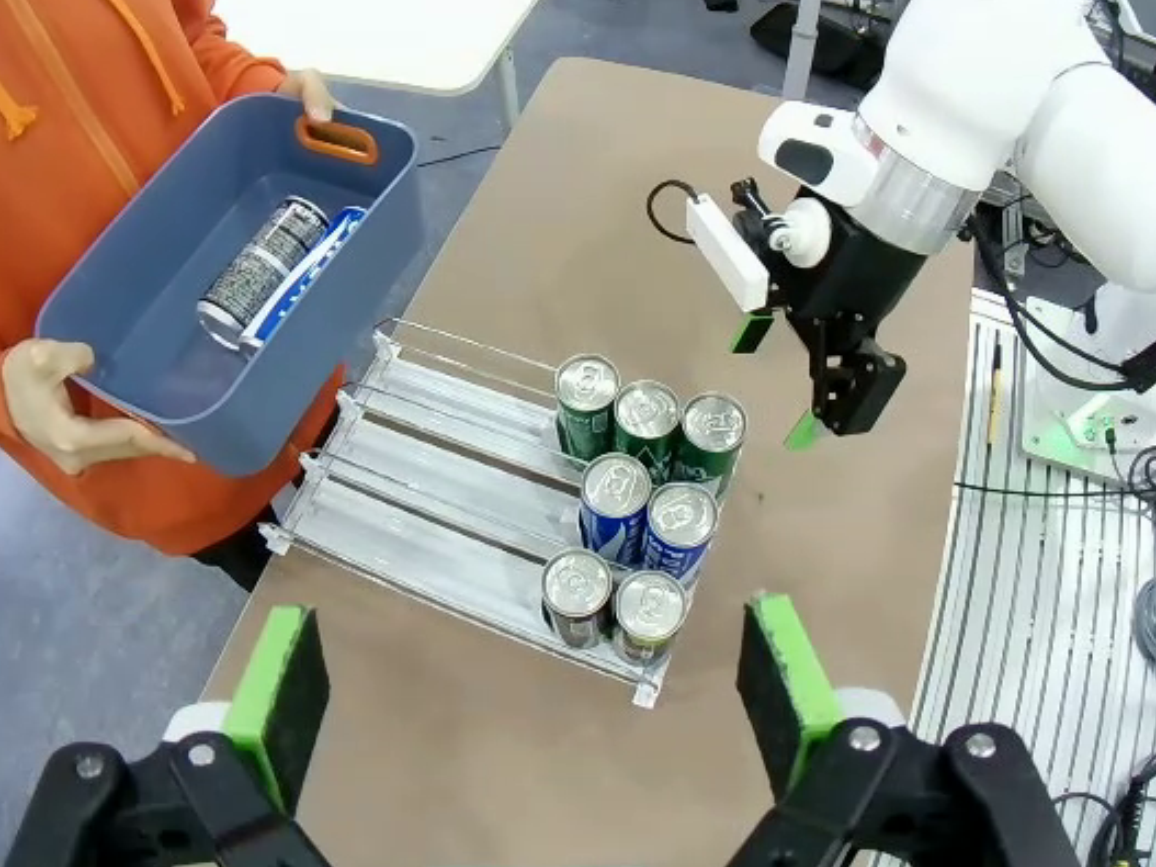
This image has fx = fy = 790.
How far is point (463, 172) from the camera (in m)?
2.24
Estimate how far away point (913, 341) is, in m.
0.78
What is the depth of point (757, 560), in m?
0.68
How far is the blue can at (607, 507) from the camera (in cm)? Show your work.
Real size ~ 4.8 cm
Opposite edges: (581, 504), (646, 513)
Size in the image = sqrt((646 - 581)**2 + (513 - 504)**2) = 66 px
Depth = focal length * real size / size in the image = 790 * 4.8 / 66 = 57.5 cm
